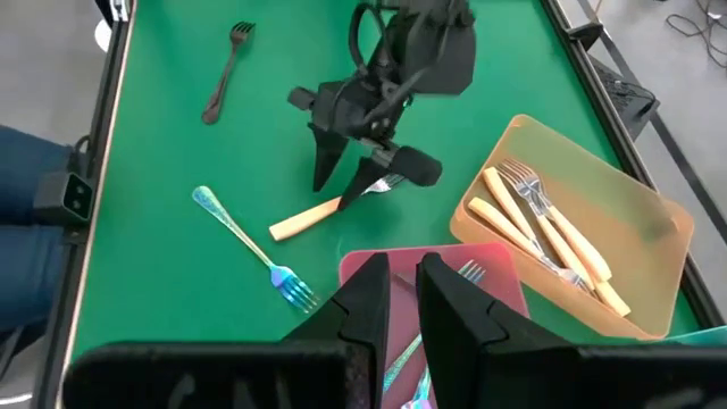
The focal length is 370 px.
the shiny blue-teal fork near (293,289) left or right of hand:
Left
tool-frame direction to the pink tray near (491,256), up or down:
Down
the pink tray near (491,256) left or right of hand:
Right
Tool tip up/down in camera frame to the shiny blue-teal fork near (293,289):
Down
